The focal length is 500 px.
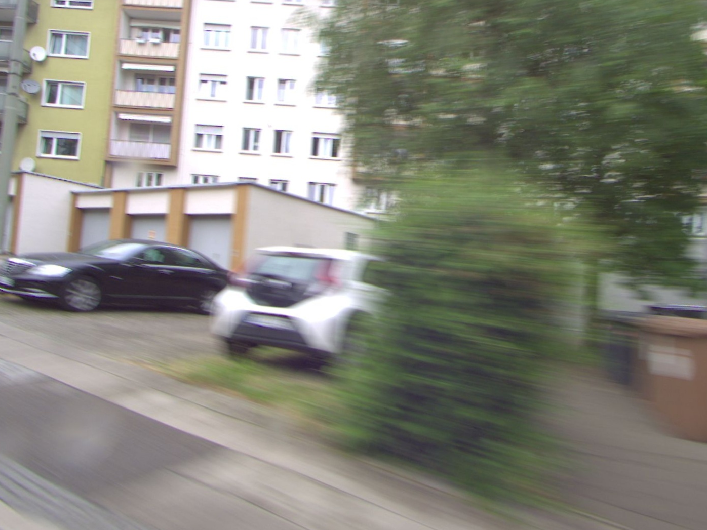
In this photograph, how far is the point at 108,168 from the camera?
28.1m

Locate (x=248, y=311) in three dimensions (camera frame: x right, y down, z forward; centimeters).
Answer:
(-122, 52, 587)

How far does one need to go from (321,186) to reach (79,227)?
1191 centimetres

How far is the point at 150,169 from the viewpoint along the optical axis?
92.5ft

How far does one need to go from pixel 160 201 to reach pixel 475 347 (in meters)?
17.0

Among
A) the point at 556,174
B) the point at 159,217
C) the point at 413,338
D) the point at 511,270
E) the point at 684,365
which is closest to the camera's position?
the point at 511,270

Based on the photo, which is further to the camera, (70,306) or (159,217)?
(159,217)

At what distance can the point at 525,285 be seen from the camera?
326cm

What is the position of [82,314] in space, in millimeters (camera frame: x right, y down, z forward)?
(-4840, 858, 9176)

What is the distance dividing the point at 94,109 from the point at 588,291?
31033mm

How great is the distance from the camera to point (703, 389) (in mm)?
4315

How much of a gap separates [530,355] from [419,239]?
1055mm

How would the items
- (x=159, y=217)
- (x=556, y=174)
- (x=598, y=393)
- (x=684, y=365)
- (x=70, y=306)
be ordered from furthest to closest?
(x=159, y=217)
(x=70, y=306)
(x=556, y=174)
(x=598, y=393)
(x=684, y=365)

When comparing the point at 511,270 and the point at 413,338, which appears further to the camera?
the point at 413,338

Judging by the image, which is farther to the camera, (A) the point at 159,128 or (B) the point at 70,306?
(A) the point at 159,128

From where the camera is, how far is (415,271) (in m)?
3.52

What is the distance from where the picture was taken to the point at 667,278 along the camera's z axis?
8.58 metres

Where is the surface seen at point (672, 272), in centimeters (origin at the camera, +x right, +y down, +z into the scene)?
(570, 12, 866)

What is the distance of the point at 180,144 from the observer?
92.1 ft

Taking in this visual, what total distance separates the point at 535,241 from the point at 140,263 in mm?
8734

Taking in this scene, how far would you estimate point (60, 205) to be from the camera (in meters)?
20.4

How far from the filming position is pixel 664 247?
9.00m

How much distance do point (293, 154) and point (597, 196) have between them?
66.3 ft
